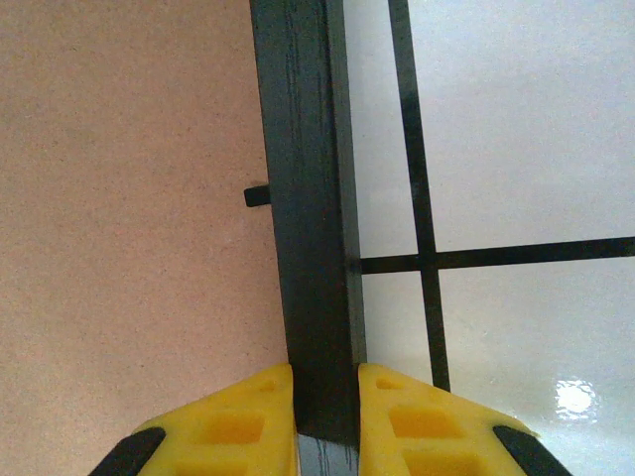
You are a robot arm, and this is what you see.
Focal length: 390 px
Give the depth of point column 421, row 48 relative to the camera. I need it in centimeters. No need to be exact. approx. 8cm
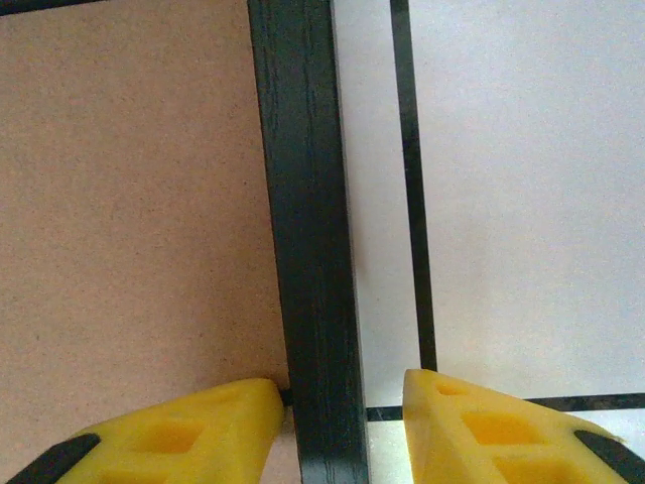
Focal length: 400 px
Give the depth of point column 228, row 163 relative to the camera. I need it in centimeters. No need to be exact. approx. 9cm
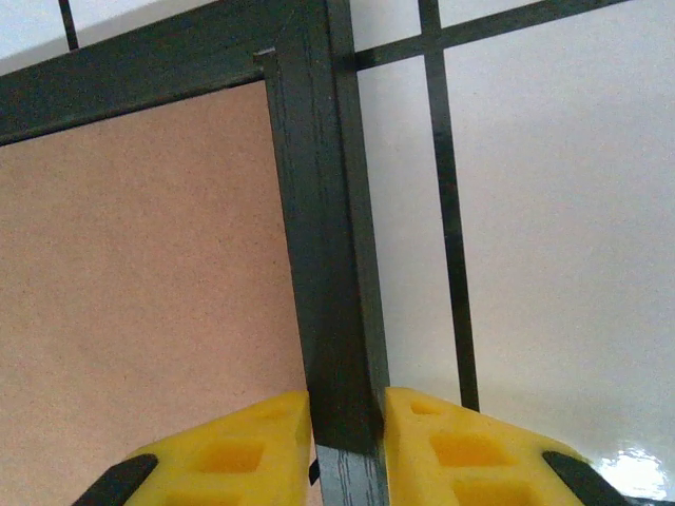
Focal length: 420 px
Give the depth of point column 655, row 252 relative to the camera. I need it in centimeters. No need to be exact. approx. 8cm
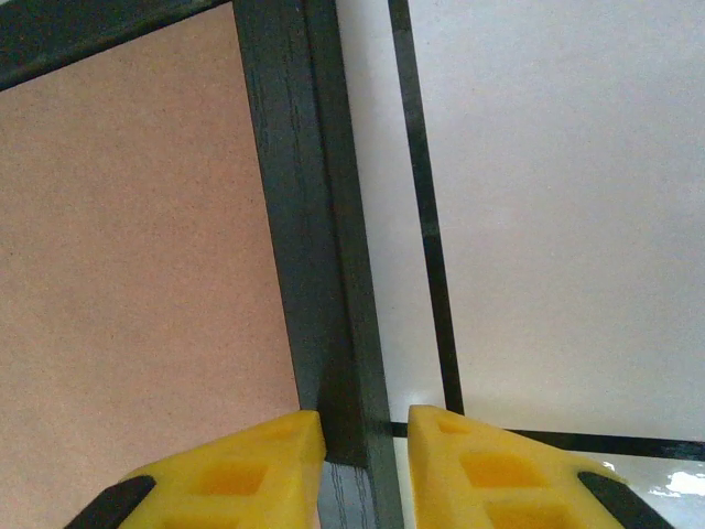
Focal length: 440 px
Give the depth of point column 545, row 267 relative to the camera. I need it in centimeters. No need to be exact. approx. 8cm
